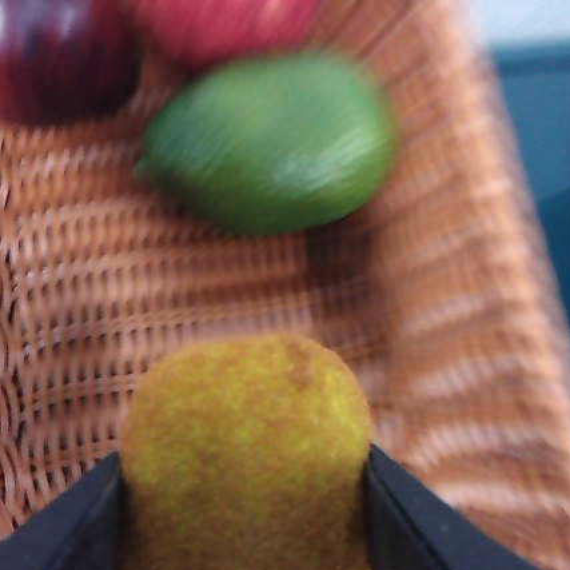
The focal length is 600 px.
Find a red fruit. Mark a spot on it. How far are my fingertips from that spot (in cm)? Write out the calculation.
Where the fingertips would meet: pixel (250, 466), depth ≈ 12.3 cm
Red fruit: pixel (215, 24), depth ≈ 19.0 cm
Ahead = object depth − fingertip depth = 19.0 − 12.3 = 6.7 cm
Right of the fingertips ≈ -1.0 cm
Down from the fingertips ≈ -12.2 cm
Total distance = √(ahead² + right² + down²) = √(6.7² + (-1.0)² + (-12.2)²) = 14.0 cm
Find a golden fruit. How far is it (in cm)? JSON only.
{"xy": [242, 487], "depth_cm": 10.1}
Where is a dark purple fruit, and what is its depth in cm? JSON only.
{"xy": [36, 55], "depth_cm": 18.7}
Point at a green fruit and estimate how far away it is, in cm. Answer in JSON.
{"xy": [268, 140], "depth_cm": 18.7}
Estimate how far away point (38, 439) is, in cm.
20.7
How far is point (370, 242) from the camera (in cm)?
22.3
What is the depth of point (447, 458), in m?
0.198
